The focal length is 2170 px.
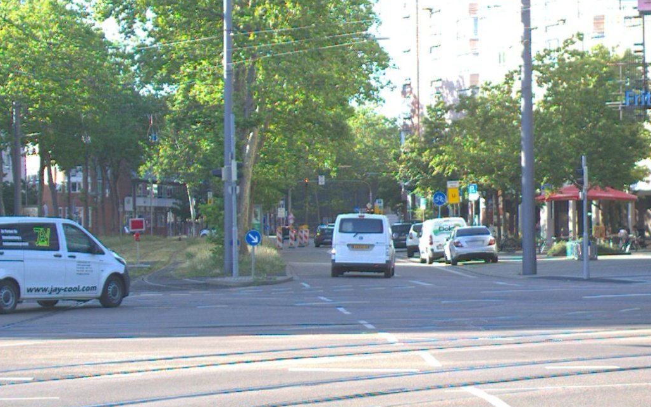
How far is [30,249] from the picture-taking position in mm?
41773

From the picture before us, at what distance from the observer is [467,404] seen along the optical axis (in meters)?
18.5

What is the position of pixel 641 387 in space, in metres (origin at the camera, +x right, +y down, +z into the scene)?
(2.93, 1.69, 20.00)

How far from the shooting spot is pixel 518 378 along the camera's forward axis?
21.7 m

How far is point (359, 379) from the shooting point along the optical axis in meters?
21.8

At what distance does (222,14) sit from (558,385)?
48.4 metres

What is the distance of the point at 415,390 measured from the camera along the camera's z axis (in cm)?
2049

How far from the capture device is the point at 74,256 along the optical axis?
42.8 metres

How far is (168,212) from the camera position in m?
79.9

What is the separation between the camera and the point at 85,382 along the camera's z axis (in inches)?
860

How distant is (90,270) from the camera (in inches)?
1700

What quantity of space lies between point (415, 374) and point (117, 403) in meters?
4.14

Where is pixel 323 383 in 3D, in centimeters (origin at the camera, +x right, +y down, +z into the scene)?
(-2, 179, 2168)

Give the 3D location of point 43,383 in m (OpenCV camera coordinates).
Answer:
(-2.89, 1.83, 22.35)
